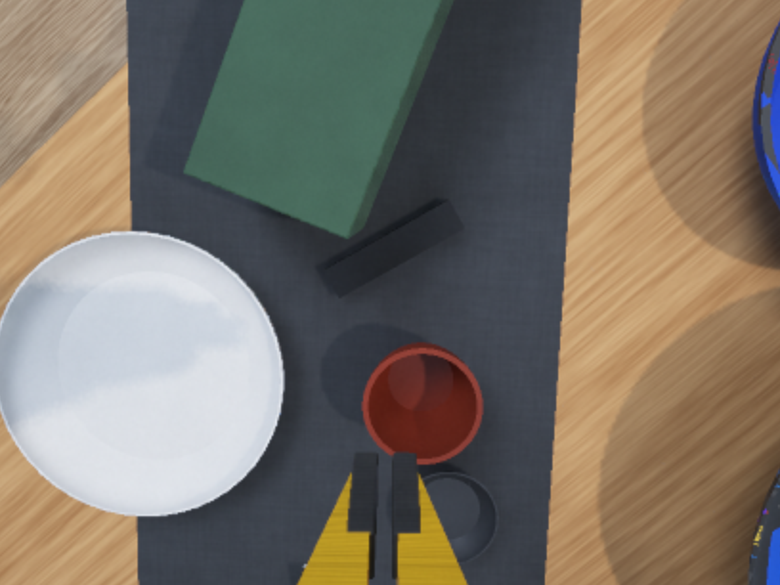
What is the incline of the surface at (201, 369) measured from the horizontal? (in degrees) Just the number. 0
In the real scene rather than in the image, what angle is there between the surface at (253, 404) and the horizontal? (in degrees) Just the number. 21
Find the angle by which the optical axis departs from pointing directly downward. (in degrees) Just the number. 10
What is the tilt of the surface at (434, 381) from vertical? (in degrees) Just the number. 90
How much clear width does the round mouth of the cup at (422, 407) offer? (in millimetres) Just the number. 55
